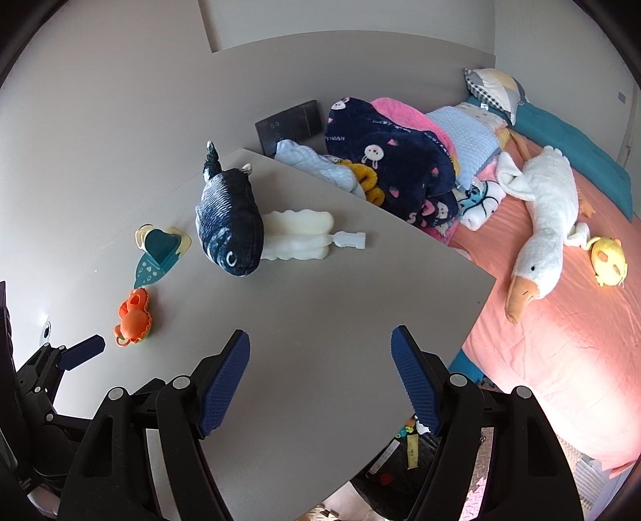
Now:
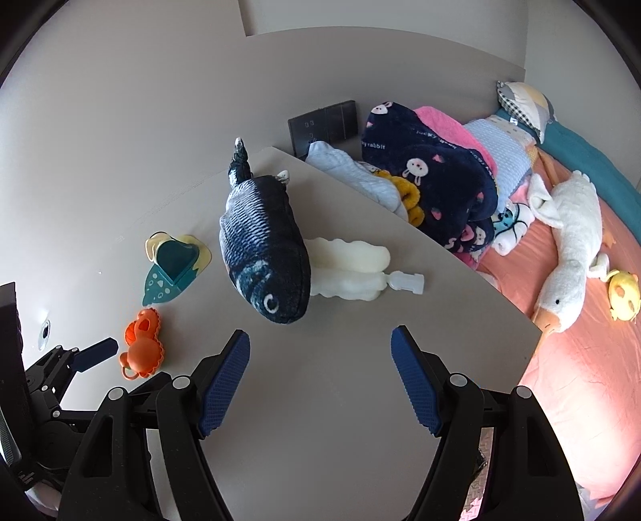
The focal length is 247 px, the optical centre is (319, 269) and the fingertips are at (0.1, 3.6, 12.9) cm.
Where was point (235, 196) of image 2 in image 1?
[207, 189]
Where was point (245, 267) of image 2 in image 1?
[212, 235]
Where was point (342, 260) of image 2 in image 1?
[292, 226]
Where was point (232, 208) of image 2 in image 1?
[205, 196]
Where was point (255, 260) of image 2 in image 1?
[220, 229]
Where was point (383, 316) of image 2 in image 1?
[334, 273]
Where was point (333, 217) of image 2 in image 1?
[293, 199]
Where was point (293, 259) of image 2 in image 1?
[247, 223]
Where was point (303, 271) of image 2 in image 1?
[255, 231]
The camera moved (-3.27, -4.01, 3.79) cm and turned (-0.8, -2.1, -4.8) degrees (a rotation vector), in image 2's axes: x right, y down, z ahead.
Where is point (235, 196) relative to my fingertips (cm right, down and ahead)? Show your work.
In image 1: (207, 189)
Lens distortion: too large to triangulate
Depth by eye ≈ 24.3 cm
Right of the camera ≈ -9.0 cm
Down from the camera ≈ -7.7 cm
From the fingertips = (right, down, depth) − fingertips = (-9.0, -7.7, 24.3) − (0.1, 3.6, 12.9) = (-9.1, -11.3, 11.4) cm
Would closing now pinch that exact spot? no
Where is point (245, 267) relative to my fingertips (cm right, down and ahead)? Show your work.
In image 1: (212, 235)
Lens distortion: too large to triangulate
Depth by eye ≈ 17.9 cm
Right of the camera ≈ -5.6 cm
Down from the camera ≈ -0.2 cm
From the fingertips = (right, down, depth) − fingertips = (-5.6, -0.2, 17.9) − (0.1, 3.6, 12.9) = (-5.7, -3.8, 5.0) cm
Would closing now pinch that exact spot? no
